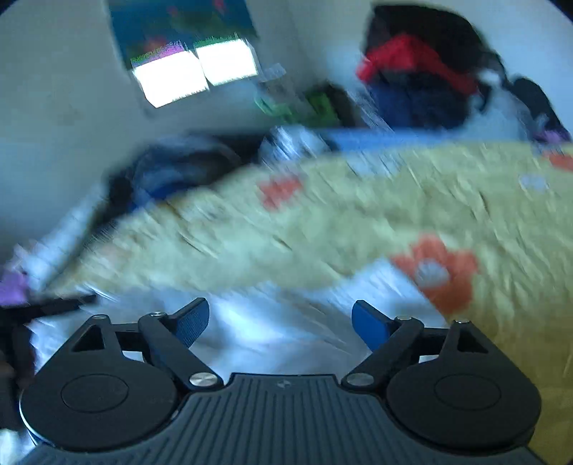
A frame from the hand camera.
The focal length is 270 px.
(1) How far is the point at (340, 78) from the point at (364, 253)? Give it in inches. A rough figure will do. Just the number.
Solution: 96
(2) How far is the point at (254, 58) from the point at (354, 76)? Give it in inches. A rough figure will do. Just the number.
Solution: 36
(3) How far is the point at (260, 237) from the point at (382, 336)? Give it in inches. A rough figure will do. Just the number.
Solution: 12
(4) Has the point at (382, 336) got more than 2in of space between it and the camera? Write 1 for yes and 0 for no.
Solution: 1
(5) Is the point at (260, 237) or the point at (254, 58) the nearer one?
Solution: point at (260, 237)
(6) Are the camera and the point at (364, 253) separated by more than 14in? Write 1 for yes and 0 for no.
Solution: 0
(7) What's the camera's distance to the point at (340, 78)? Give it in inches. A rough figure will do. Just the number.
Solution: 84
